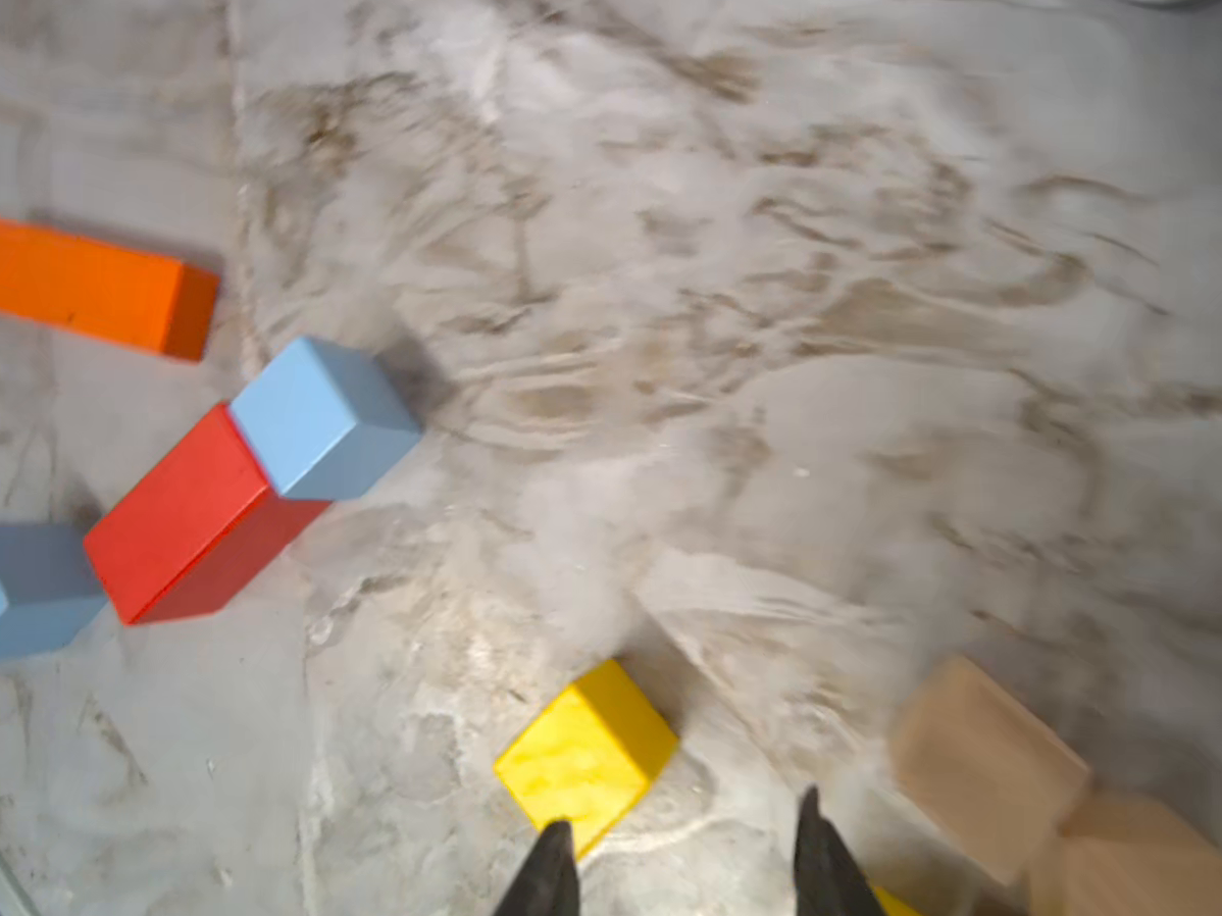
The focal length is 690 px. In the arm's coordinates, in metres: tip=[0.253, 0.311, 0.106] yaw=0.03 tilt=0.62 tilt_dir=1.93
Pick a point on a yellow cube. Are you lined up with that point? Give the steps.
Yellow cube: at (576, 769)
Where the gripper would land if it went straight down: (768, 716)
Gap right in the picture: about -0.041 m
Gap up in the picture: about -0.008 m
Picture right, in the arm's axes = (cos(yaw), sin(yaw)) = (cos(0.03), sin(0.03)) = (1.000, 0.030)
Picture up, in the arm's axes = (-sin(yaw), cos(yaw)) = (-0.030, 1.000)
Move = gap right * picture right + gap up * picture up = -0.041 * (1.000, 0.030) + (-0.008) * (-0.030, 1.000) = (-0.041, -0.009) m
Goal = tip + move = (0.253, 0.311) + (-0.041, -0.009) = (0.212, 0.302) m
Length of the move = sqrt((-0.041)^2 + (-0.009)^2) = 0.042 m
Lined up (within 0.02 m)? 0.042 >= 0.02, so no
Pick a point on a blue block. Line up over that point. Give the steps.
Blue block: at (5, 595)
Where the gripper would land if it went straight down: (768, 716)
Gap right in the picture: about -0.218 m
Gap up in the picture: about 0.027 m
Picture right, in the arm's axes = (cos(yaw), sin(yaw)) = (cos(0.03), sin(0.03)) = (1.000, 0.030)
Picture up, in the arm's axes = (-sin(yaw), cos(yaw)) = (-0.030, 1.000)
Move = gap right * picture right + gap up * picture up = -0.218 * (1.000, 0.030) + 0.027 * (-0.030, 1.000) = (-0.219, 0.020) m
Goal = tip + move = (0.253, 0.311) + (-0.219, 0.020) = (0.034, 0.331) m
Length of the move = sqrt((-0.219)^2 + 0.020^2) = 0.220 m
Lined up already (within 0.02 m)? 0.220 >= 0.02, so no
